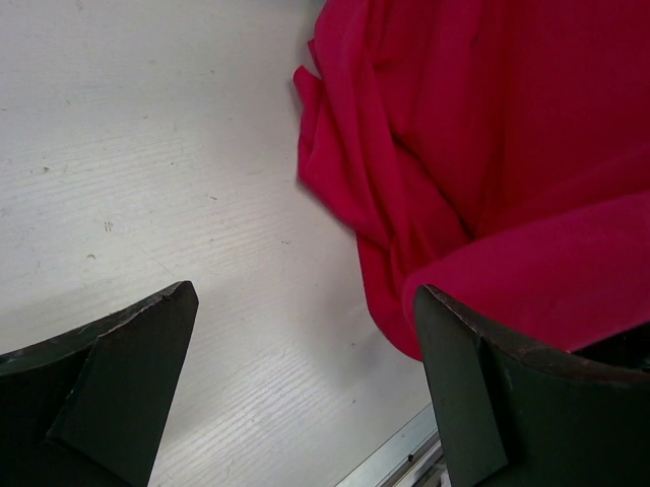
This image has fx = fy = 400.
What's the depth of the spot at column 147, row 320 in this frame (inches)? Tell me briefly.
Estimated at 4.3 inches.
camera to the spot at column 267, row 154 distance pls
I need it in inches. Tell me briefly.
11.6 inches or so.
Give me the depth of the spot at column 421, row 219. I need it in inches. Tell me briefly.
Depth: 13.3 inches.
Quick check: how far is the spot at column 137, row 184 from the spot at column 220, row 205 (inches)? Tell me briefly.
2.1 inches
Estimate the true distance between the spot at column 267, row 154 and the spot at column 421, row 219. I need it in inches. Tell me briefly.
roughly 5.5 inches
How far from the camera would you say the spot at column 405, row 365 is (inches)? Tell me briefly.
It's roughly 11.9 inches from the lens.
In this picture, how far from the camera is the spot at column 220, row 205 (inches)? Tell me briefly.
It's roughly 10.5 inches from the lens.
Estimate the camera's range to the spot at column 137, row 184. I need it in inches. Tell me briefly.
The depth is 9.7 inches.
